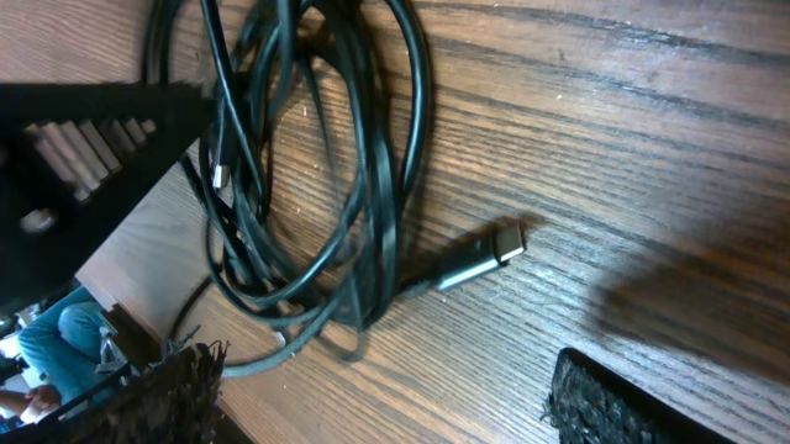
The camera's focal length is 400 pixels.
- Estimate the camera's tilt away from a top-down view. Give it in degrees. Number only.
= 45
